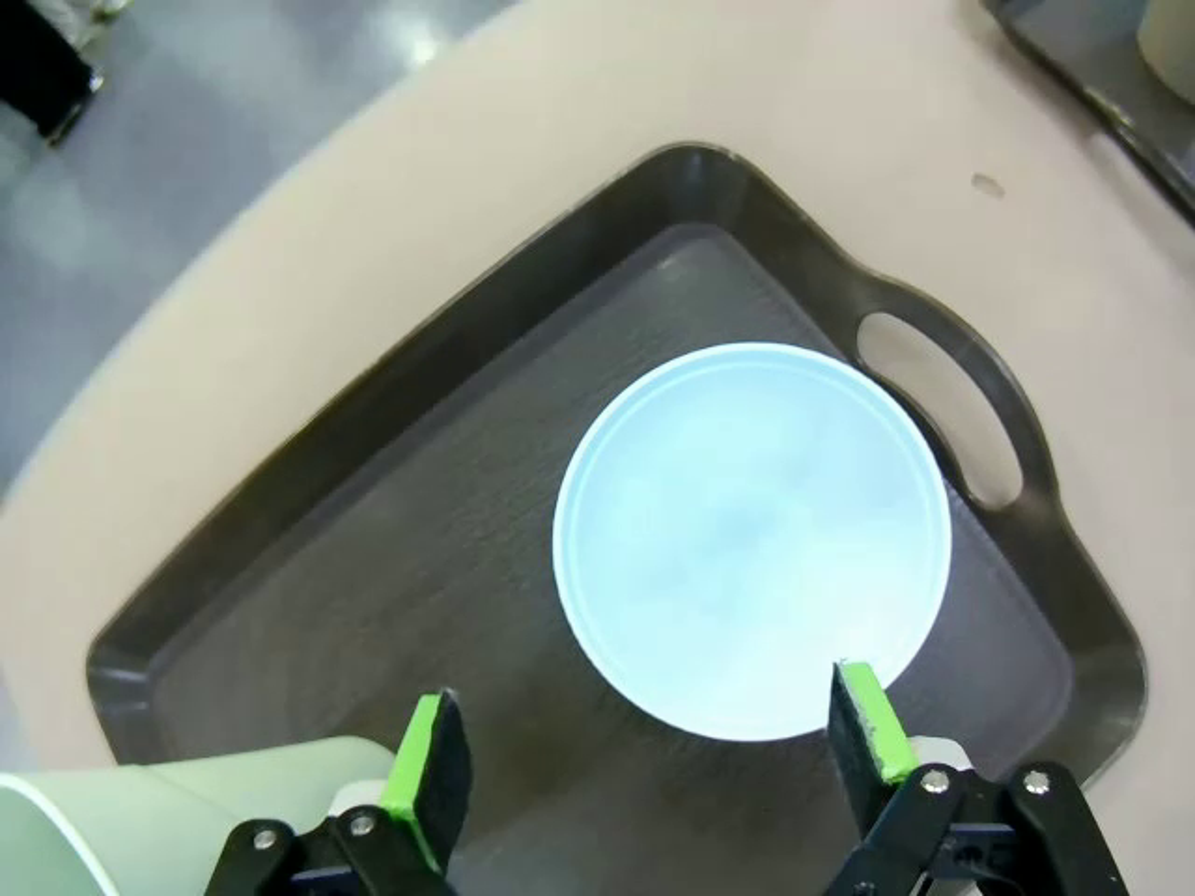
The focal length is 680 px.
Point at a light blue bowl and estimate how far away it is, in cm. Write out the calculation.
Location: (753, 523)
Edge pixels: (583, 646), (919, 433)
Apparent size = sqrt((919 - 583)^2 + (646 - 433)^2) = 398 px
Physical size: about 11.3 cm
Distance from the camera = focal length * physical size / apparent size = 680 * 11.3 / 398 = 19.3 cm
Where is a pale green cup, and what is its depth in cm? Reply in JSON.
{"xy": [131, 829], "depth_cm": 10.8}
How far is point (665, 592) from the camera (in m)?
0.185
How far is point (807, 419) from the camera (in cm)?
18.7
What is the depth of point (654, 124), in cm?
28.1
